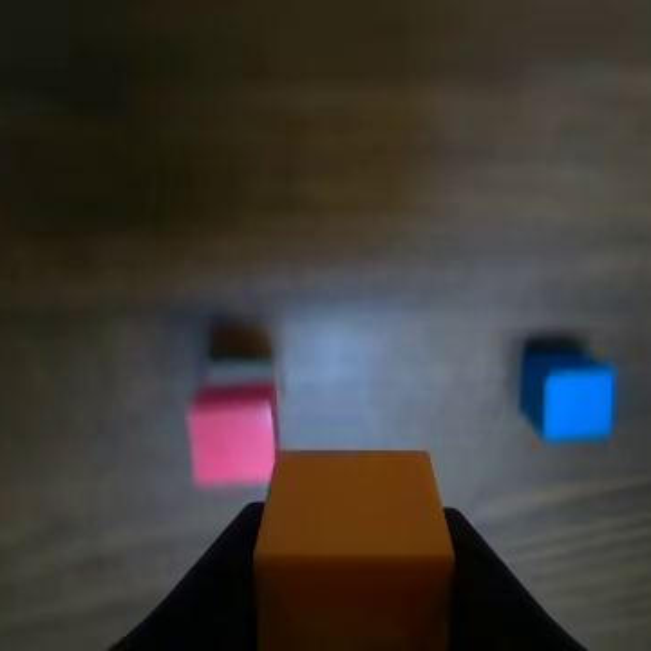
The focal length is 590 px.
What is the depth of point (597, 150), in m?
0.221
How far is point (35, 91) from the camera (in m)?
0.202
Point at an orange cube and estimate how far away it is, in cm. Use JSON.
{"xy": [351, 552], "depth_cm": 7.9}
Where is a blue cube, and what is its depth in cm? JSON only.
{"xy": [568, 380], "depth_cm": 21.1}
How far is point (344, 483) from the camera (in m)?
0.093
